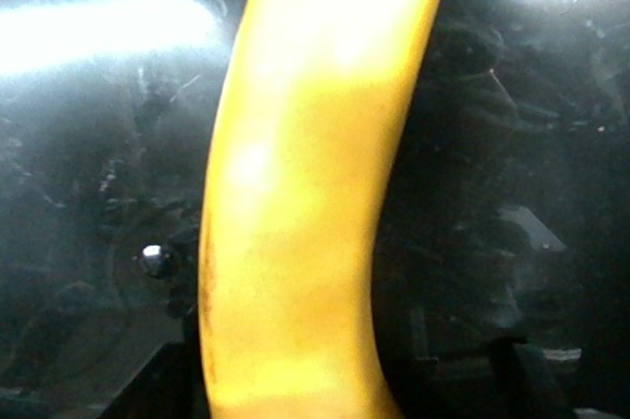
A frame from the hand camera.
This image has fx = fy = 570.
> How much distance separates the camera from the box at pixel column 617, row 174, in m?
0.139 meters.
> need to line up on the box at pixel column 617, row 174, how much each way
(Unit: m)
0.067 meters right, 0.062 meters up.
> In the end effector frame, what up/down move lines me up with the banana at pixel column 315, row 187, in m?
0.063 meters up.
> How far must the arm move sideways so the gripper is aligned with the banana at pixel column 315, row 187, in m?
0.002 meters left.
